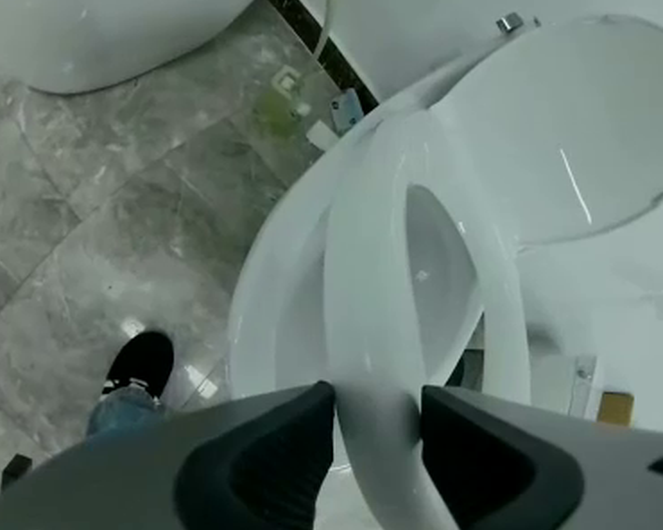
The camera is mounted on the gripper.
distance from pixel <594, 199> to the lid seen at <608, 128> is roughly 12 centimeters
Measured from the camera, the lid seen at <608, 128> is 24 centimeters away.
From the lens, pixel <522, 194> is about 38 centimeters away.
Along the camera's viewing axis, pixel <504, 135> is 34 centimeters out.
